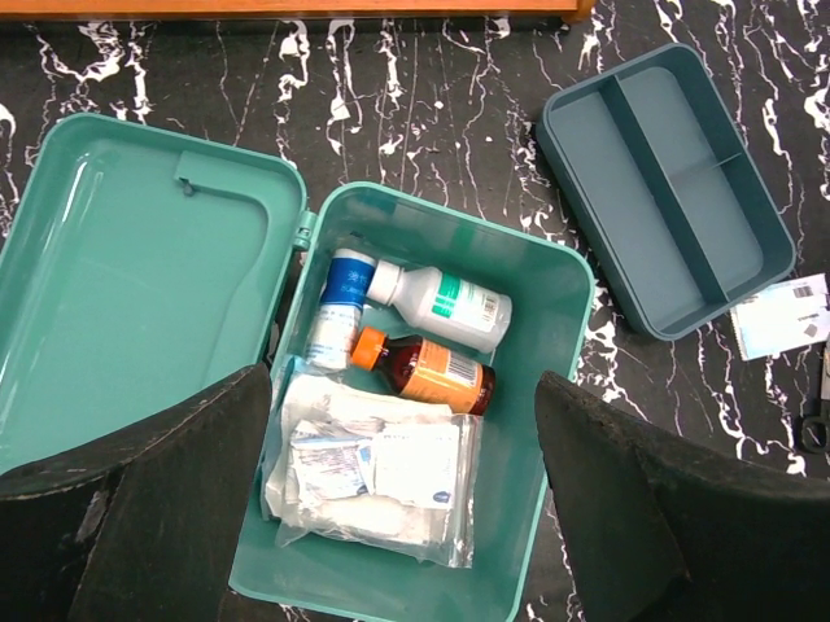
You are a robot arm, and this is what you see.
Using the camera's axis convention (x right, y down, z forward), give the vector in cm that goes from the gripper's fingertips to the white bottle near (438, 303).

(2.4, -2.6, 19.8)

